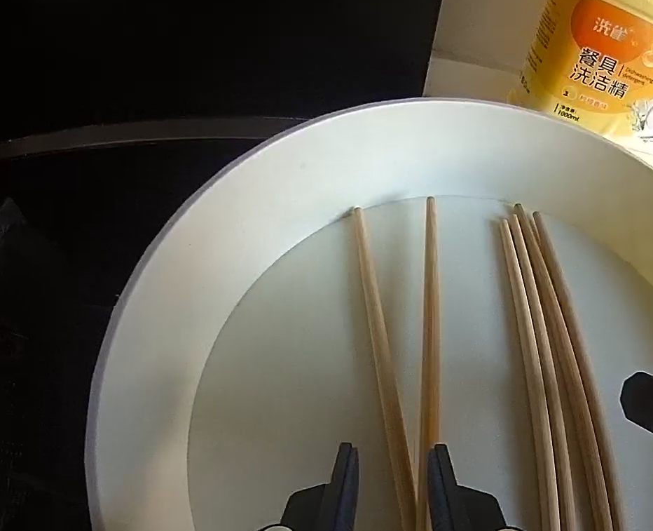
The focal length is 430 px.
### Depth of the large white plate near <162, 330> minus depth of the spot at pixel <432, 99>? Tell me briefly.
About -4.6 cm.

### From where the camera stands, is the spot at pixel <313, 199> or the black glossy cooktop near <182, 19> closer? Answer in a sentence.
It's the spot at pixel <313, 199>.

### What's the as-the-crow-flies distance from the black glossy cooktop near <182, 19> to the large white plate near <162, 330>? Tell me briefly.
Estimated: 21.1 cm.

